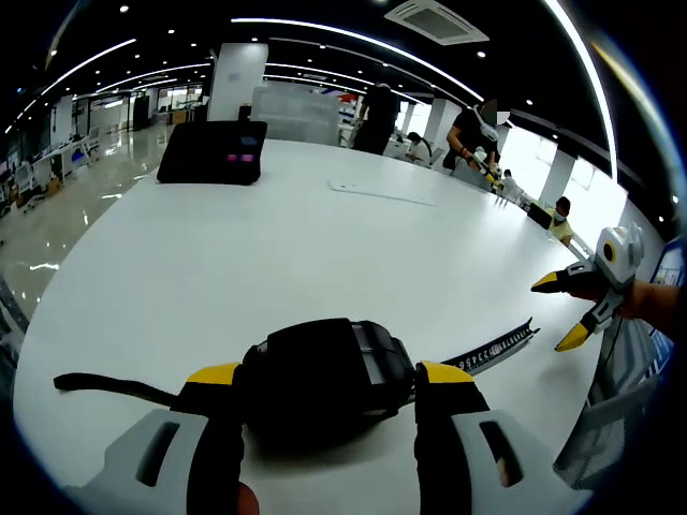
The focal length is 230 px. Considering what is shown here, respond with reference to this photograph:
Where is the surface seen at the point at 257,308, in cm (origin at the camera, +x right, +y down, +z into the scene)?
(-7.4, 4.4, 19.6)

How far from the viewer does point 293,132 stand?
101.7 cm

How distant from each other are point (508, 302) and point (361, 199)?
1.166 feet

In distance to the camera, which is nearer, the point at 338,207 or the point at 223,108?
the point at 338,207

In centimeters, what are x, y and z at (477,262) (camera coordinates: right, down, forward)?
(26.3, 0.4, 37.2)

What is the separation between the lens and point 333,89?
5.363 metres

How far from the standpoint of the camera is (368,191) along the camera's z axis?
524 millimetres

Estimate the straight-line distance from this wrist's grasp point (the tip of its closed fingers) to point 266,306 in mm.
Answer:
111

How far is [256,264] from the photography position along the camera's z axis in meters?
0.241

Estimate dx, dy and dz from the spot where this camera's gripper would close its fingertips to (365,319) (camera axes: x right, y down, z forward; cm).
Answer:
(2.3, -0.1, 9.8)

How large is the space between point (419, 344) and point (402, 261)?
13.7 centimetres

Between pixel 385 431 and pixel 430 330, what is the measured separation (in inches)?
4.72

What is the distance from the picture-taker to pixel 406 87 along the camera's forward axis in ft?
16.578

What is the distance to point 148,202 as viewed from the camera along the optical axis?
0.294 meters

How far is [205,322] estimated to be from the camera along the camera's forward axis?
0.168 m

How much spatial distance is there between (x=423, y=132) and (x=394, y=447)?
7011 millimetres

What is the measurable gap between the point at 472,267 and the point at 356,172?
18.05 inches

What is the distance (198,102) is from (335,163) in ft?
19.491

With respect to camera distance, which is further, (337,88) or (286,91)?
(337,88)

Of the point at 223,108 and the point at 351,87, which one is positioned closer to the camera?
the point at 223,108

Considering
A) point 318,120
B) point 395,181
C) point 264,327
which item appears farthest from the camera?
point 318,120

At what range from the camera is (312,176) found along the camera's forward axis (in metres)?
0.533

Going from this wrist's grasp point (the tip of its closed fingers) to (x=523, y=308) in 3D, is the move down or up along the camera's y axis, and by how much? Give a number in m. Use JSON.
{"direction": "down", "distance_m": 0.025}

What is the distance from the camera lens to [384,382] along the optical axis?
7.3 cm

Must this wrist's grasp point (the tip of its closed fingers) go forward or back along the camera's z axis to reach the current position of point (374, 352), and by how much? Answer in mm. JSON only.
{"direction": "back", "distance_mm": 34}

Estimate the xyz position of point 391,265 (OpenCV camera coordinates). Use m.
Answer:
(0.071, 0.007, 0.297)

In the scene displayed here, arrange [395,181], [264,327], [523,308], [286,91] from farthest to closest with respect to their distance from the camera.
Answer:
[286,91] → [395,181] → [523,308] → [264,327]
